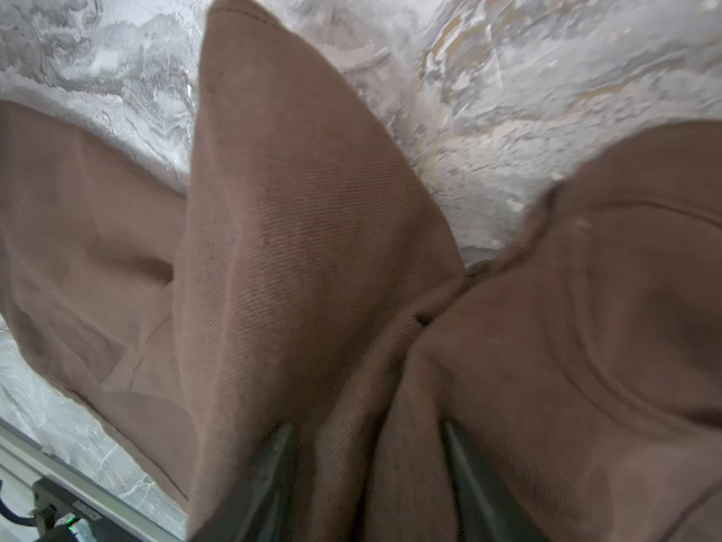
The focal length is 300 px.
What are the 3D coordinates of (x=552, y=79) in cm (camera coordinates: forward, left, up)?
(12.6, -8.2, 7.6)

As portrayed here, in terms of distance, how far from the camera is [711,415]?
0.355 ft

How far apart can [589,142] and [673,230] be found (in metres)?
0.044

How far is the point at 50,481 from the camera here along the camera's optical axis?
36.1 cm

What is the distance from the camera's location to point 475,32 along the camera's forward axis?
135mm

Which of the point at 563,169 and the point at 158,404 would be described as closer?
the point at 563,169

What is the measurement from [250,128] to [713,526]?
20.8cm

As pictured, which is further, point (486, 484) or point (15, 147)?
point (15, 147)

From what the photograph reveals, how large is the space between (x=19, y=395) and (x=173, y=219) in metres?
0.367

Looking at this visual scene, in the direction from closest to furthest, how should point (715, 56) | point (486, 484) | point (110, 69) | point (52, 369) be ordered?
point (486, 484) → point (715, 56) → point (110, 69) → point (52, 369)

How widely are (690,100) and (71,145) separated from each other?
39.8 cm

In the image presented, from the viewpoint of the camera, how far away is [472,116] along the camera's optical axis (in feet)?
0.458

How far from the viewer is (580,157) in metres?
0.125

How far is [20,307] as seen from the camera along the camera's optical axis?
323mm

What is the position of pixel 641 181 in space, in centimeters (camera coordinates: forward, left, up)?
(11.4, -10.9, 3.2)

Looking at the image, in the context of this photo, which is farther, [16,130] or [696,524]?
[16,130]

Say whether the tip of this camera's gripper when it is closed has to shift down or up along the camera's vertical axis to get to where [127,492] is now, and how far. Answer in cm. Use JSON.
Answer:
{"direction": "down", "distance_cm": 15.2}

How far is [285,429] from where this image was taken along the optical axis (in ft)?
0.292

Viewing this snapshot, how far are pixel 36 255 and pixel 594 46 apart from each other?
17.09 inches

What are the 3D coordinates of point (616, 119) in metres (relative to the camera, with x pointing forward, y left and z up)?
(0.119, -0.103, 0.057)

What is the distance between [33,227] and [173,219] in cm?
18.1

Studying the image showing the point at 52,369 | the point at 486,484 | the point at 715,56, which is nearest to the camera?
the point at 486,484

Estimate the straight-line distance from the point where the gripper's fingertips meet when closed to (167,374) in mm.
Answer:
213

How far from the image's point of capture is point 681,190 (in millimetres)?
109

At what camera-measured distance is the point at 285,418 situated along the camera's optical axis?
0.085 meters

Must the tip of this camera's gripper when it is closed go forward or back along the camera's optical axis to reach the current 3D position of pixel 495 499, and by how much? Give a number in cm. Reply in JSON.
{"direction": "back", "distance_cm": 3.0}

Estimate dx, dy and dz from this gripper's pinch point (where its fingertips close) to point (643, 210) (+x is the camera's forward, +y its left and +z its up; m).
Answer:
(0.019, -0.108, 0.071)
